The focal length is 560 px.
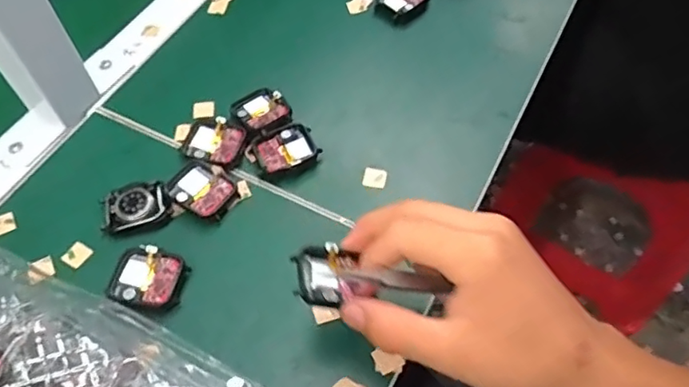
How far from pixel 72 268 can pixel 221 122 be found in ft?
0.47

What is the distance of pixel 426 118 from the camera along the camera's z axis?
44.2 centimetres

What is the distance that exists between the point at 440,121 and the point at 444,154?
0.03 meters

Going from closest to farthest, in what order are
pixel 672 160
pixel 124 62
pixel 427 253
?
1. pixel 427 253
2. pixel 124 62
3. pixel 672 160

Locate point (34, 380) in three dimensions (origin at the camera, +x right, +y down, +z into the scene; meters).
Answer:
(-0.129, 0.078, 0.235)

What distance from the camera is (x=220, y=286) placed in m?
0.37

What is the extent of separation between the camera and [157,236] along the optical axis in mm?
382

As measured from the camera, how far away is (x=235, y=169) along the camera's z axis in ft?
1.33

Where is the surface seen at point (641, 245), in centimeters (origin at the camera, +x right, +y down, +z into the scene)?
(64.9, 11.3, 123.3)

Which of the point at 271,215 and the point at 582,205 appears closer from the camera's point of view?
the point at 271,215

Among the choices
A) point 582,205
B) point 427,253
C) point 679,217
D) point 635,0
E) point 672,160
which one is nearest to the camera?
point 427,253

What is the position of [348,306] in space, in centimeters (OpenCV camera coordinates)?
(0.2, 5.8, 28.7)

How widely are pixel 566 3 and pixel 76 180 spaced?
1.429ft

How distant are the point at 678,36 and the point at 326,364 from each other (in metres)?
0.54

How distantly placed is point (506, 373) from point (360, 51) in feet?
0.97

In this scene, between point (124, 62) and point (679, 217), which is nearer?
point (124, 62)

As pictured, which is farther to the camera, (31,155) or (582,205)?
(582,205)

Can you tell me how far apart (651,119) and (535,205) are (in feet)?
1.95

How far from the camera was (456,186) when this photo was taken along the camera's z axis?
405 mm

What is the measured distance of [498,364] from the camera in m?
0.27

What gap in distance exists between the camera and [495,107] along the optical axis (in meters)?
0.44

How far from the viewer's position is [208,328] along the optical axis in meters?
0.35

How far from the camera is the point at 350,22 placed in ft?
1.63
